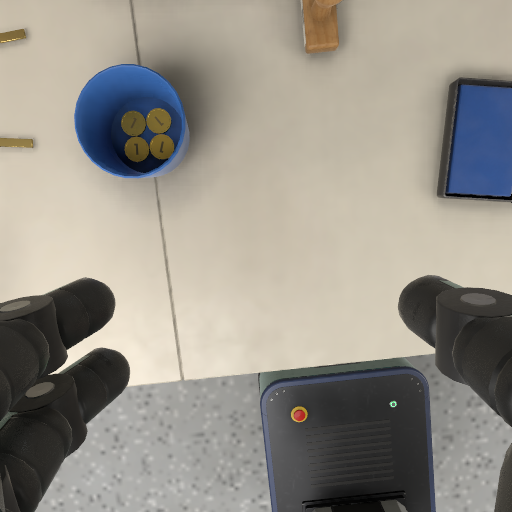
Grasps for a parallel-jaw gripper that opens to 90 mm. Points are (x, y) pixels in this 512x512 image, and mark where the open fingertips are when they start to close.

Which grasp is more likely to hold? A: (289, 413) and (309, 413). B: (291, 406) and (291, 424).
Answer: A

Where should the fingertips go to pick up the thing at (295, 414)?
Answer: [[289, 415], [309, 414]]

